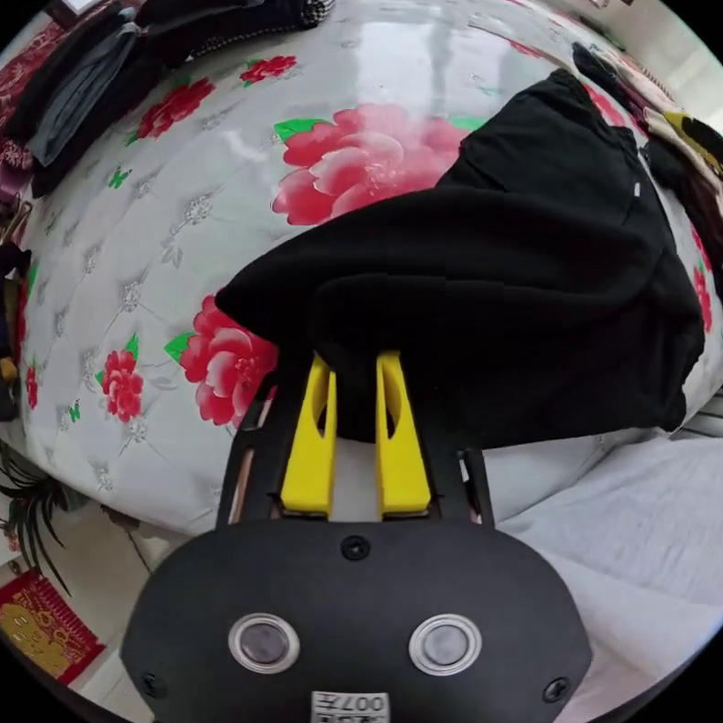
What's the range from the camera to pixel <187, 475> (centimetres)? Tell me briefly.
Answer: In this image, the depth of pixel <187, 475> is roughly 20.0 cm.
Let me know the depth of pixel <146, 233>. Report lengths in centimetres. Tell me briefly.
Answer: Measured from the camera, pixel <146, 233> is 20.0 cm away.
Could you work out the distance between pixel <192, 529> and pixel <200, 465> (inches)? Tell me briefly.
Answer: The straight-line distance between pixel <192, 529> and pixel <200, 465> is 3.4 in.
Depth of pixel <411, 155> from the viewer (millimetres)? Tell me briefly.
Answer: The depth of pixel <411, 155> is 188 mm.
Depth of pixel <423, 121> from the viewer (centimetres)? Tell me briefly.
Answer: The range from the camera to pixel <423, 121> is 18.7 cm.
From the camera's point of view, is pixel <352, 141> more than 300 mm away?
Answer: No
